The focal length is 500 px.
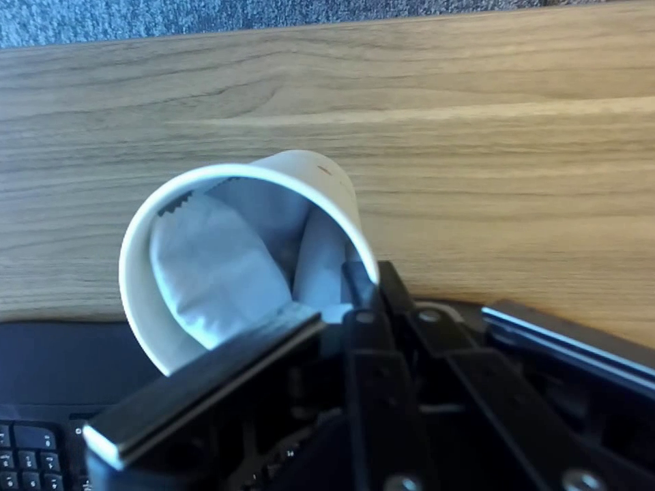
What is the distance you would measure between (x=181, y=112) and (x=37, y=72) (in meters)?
0.095

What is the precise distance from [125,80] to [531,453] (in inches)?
11.97

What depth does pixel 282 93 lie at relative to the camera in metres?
0.302

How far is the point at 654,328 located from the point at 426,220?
0.553 ft

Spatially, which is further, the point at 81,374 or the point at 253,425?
the point at 81,374

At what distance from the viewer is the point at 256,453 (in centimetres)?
10.8

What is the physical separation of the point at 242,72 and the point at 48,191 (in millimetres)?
160

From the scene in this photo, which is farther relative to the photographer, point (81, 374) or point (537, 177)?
point (81, 374)

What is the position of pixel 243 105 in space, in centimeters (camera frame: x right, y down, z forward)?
(-5.2, -8.7, 30.5)

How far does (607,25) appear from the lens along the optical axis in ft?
0.932

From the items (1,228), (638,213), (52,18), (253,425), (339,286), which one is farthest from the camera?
(52,18)

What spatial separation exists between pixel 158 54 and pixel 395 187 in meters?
0.167

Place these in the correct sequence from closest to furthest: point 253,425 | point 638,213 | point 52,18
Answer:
point 253,425 < point 638,213 < point 52,18

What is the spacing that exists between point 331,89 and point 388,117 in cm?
3.8

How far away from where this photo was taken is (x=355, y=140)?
31.0cm

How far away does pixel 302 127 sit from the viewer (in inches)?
12.16

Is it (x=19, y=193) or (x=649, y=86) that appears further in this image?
(x=19, y=193)

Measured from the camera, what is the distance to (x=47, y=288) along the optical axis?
360 millimetres

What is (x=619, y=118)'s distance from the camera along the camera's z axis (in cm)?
30.1

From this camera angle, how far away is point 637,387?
4.15 inches

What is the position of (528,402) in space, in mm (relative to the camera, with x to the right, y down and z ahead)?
(35, 28, 92)

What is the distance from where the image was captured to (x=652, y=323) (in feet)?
1.145

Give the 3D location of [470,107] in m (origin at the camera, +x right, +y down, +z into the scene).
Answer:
(0.083, -0.081, 0.301)
